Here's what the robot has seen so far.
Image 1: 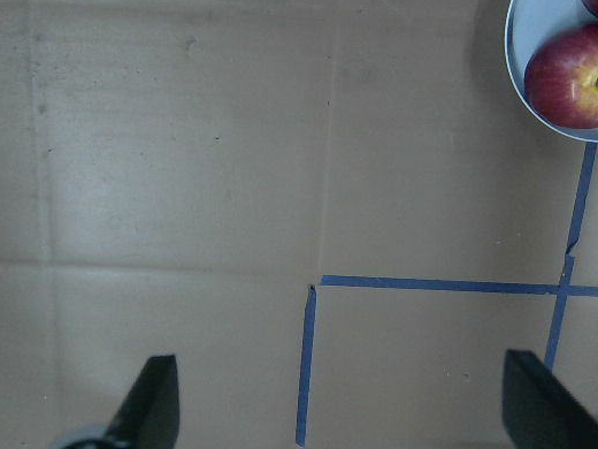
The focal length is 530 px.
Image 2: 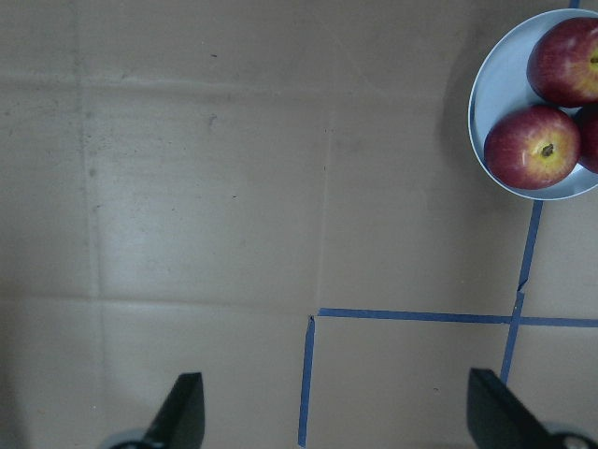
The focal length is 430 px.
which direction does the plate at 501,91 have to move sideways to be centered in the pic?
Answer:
Left.
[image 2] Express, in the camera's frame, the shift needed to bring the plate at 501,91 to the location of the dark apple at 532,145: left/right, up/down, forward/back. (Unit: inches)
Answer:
Right by 0.3 in, then down by 2.5 in, then back by 1.8 in.
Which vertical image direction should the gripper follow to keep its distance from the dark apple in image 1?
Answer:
Down.
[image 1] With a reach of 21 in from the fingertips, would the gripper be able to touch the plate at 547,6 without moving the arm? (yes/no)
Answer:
Yes.
